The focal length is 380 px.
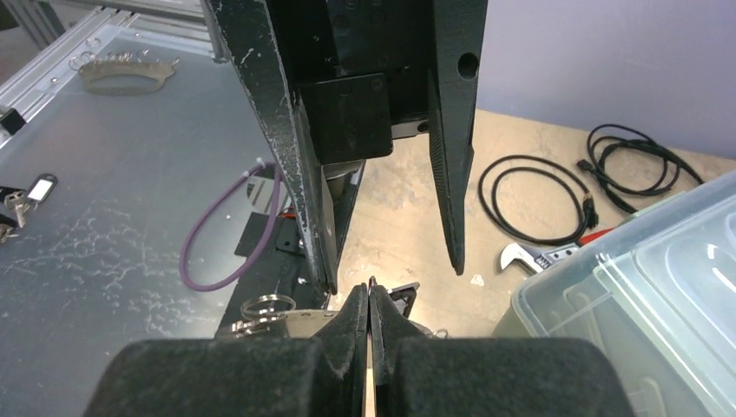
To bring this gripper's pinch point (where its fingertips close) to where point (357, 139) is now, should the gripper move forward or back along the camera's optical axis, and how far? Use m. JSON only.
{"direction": "forward", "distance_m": 0.040}

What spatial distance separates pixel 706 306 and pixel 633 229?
69 mm

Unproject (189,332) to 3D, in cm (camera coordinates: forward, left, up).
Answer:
(41.5, 20.6, -13.2)

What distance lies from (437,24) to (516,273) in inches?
16.70

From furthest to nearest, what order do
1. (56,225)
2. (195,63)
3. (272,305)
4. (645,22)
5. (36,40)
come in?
(36,40) > (195,63) > (645,22) > (56,225) > (272,305)

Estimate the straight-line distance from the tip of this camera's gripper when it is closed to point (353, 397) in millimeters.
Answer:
101

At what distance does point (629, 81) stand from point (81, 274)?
83.4 cm

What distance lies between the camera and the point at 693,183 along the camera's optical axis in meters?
0.618

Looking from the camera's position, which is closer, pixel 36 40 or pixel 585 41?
pixel 585 41

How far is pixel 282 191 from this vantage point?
530 millimetres

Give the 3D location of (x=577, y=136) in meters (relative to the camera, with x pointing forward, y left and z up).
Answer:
(0.660, -0.357, 0.135)

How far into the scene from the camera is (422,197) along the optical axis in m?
0.555

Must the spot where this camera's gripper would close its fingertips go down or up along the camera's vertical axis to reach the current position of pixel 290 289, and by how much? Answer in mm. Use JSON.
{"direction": "down", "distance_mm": 65}

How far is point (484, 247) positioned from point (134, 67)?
653 millimetres

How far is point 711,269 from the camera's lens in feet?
0.889

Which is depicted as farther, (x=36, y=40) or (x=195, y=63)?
(x=36, y=40)

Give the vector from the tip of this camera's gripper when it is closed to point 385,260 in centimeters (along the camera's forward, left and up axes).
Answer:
(34.4, -1.6, -3.4)

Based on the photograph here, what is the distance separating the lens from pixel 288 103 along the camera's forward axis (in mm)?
142

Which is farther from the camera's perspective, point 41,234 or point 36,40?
point 36,40

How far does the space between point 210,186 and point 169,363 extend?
1.772 ft

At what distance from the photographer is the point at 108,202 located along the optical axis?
0.497 metres

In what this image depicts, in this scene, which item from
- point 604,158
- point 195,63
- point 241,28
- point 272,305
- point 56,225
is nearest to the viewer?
point 241,28

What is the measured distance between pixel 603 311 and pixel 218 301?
1.276 ft

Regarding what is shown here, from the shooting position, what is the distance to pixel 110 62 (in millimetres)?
643

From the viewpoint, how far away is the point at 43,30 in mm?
931

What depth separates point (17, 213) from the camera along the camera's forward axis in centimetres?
47.2

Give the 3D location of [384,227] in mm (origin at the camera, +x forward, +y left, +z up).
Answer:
(522, -14, -19)
